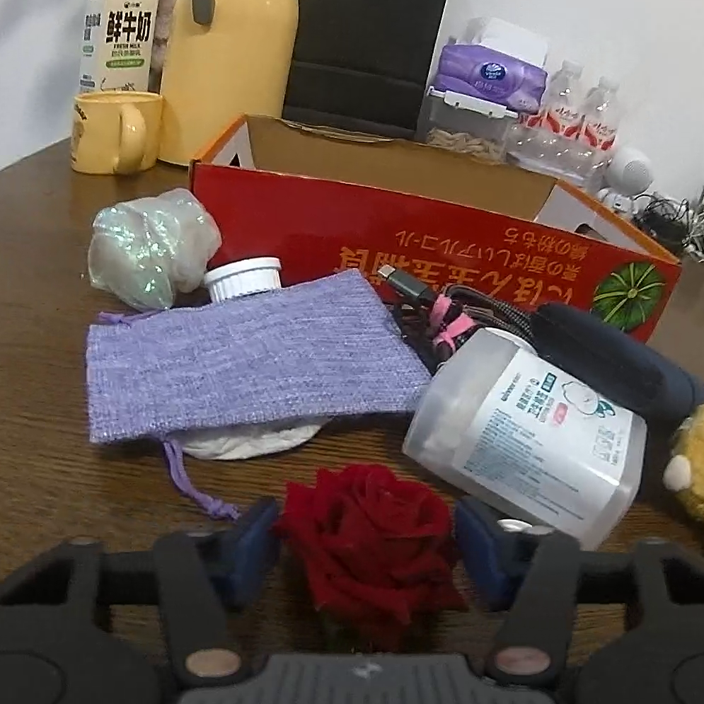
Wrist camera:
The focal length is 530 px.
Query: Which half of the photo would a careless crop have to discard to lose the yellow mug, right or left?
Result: left
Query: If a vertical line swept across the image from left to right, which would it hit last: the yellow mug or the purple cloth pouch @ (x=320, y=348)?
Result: the purple cloth pouch
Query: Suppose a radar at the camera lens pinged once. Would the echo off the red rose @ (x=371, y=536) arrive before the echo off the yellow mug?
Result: yes
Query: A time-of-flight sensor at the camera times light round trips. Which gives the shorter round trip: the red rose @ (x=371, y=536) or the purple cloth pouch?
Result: the red rose
